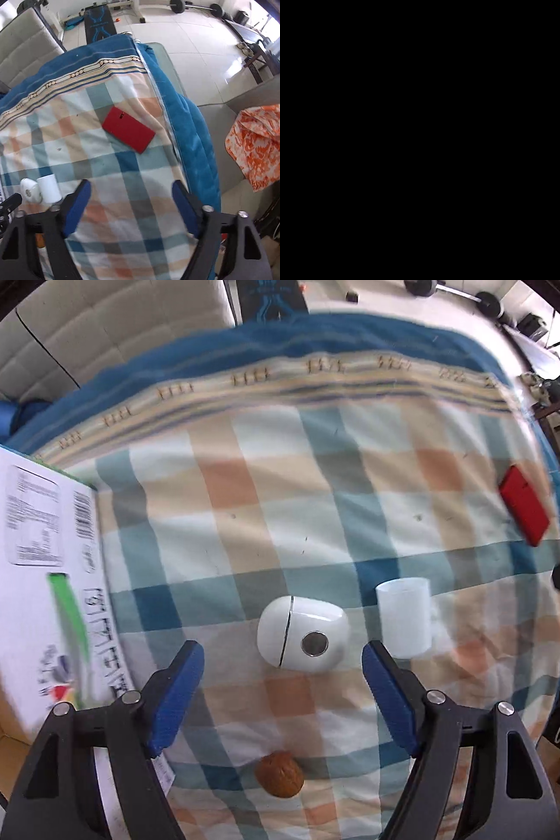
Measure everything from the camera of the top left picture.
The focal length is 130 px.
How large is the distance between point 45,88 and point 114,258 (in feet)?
1.044

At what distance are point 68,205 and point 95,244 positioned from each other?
0.157 meters

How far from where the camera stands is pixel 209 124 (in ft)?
1.662

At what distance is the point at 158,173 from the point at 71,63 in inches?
8.66

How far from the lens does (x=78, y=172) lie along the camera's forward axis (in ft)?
0.565

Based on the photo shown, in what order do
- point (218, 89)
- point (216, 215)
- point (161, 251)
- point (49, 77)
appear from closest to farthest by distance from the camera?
point (216, 215)
point (161, 251)
point (49, 77)
point (218, 89)

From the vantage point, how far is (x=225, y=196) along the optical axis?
53.0 centimetres

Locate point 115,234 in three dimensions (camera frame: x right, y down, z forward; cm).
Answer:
(-3.6, 14.2, 16.0)

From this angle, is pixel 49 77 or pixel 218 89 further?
pixel 218 89

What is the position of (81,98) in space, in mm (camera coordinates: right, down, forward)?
(-84, -62, 173)

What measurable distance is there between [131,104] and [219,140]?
48.8cm

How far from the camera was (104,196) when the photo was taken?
6.59 inches

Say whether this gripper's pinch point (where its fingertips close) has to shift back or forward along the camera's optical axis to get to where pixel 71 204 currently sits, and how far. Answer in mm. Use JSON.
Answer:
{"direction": "back", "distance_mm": 55}

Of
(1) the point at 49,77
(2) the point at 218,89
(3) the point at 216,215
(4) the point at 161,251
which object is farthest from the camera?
(2) the point at 218,89

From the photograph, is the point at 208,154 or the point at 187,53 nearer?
the point at 208,154

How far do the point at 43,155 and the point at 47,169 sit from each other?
2.5 centimetres

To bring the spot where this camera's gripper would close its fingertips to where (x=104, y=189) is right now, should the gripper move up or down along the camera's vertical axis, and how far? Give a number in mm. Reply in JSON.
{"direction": "down", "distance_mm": 25}

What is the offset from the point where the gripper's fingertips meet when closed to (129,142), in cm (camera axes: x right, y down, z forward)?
(-0.6, -4.0, 3.8)

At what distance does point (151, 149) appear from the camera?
16.8 centimetres

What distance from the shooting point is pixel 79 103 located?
0.174 m

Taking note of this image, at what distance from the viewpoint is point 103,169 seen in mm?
171

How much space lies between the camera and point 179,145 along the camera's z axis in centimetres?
16.5

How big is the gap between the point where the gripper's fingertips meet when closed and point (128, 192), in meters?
0.048

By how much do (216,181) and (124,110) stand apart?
0.556 ft

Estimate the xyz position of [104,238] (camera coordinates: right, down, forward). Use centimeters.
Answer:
(-5.3, 15.3, 15.9)

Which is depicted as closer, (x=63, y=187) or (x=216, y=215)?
(x=216, y=215)

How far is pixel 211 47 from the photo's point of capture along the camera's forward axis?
1.076m
